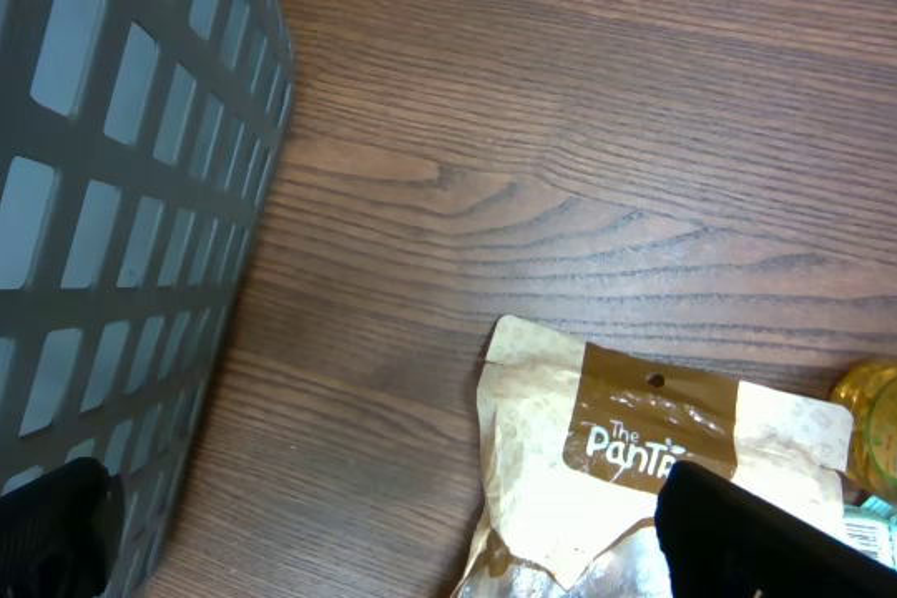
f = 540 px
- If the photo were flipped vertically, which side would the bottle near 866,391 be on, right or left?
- right
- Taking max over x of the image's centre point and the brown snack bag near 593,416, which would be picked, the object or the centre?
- the object
